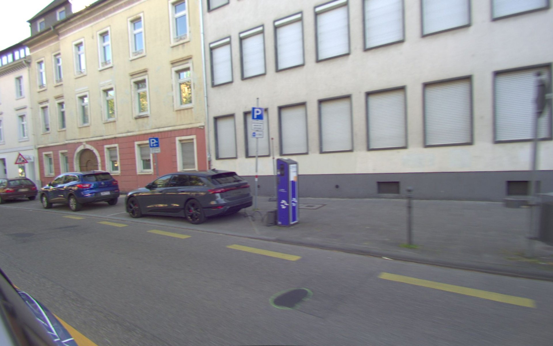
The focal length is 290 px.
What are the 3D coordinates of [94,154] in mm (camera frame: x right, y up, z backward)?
(-11701, 1125, -18889)

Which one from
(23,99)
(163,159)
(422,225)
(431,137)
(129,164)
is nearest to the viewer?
(422,225)

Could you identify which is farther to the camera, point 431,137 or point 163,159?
point 163,159

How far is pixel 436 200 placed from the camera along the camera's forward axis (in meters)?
9.25

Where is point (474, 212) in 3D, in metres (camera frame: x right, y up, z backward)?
(5.28, -1.04, -7.48)

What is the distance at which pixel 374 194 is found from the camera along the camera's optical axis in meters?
10.3

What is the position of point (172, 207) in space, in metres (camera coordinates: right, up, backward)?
(-2.99, -1.03, -8.60)

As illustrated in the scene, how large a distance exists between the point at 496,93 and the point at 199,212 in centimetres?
925

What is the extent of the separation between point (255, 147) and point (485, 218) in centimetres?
876

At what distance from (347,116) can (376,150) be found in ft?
5.44

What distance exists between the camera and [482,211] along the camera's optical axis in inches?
301

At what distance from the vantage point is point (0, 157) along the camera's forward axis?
25.4 m

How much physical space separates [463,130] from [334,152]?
4.18 metres

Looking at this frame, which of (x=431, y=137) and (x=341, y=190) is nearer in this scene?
(x=431, y=137)

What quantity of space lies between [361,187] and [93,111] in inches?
695

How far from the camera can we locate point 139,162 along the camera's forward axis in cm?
1706

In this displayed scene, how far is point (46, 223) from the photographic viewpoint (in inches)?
383

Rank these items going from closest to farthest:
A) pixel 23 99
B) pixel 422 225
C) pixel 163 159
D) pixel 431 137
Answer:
pixel 422 225, pixel 431 137, pixel 163 159, pixel 23 99

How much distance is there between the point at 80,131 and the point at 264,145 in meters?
14.6

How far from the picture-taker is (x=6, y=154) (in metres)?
24.9

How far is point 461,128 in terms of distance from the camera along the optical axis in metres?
8.94

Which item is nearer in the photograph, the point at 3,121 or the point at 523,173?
the point at 523,173

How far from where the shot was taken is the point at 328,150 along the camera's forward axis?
11.2m
